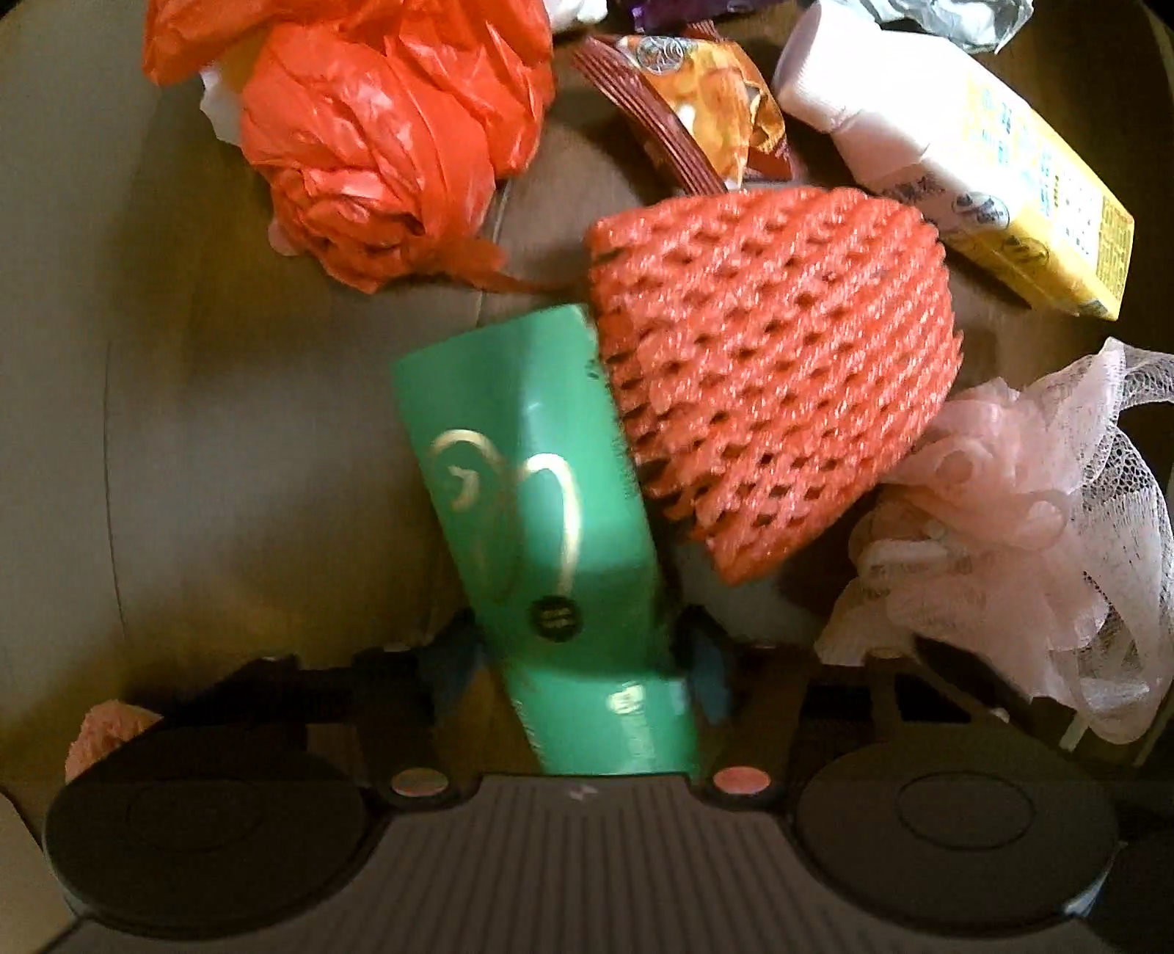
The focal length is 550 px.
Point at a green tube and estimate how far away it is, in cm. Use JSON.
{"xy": [529, 507], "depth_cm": 10.7}
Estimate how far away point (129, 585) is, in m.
0.144
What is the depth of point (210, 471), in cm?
13.7
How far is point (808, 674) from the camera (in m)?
0.090
